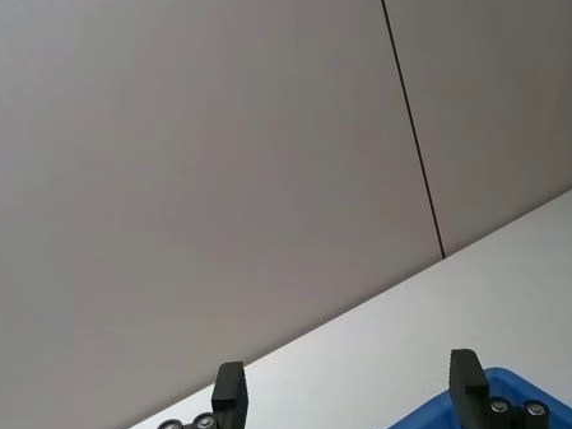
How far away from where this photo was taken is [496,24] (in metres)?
0.608

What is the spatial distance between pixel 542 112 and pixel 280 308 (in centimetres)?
44.6

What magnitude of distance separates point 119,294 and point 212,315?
0.095 meters

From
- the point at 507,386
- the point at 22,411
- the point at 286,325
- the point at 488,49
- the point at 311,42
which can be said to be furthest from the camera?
the point at 488,49

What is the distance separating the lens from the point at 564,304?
19.00 inches

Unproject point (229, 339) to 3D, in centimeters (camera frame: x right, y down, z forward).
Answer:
(-5.8, 13.1, 53.5)

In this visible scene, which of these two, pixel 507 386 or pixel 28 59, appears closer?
pixel 507 386

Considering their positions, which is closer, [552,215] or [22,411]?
[22,411]

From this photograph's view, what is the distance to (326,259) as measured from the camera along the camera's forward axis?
570 mm

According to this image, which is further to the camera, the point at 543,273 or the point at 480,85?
the point at 480,85

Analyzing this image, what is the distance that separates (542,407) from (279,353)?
42.2 cm

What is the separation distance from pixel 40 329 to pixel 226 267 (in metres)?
0.174

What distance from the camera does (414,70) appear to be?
57.7cm

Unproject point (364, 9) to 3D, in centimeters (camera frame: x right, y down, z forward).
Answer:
(8.7, -22.5, 54.0)

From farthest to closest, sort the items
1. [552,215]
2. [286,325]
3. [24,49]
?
[552,215] > [286,325] > [24,49]

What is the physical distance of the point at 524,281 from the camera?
538 mm

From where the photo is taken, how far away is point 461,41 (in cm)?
59.5

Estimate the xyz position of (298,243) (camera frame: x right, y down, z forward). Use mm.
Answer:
(15, 32, 551)

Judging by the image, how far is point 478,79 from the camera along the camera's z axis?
0.615 metres

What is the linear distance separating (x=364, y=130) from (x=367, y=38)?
0.101 m

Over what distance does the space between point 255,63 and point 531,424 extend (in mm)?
429

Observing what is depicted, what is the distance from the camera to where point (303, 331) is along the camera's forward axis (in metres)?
0.574

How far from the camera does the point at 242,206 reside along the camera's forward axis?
0.516m
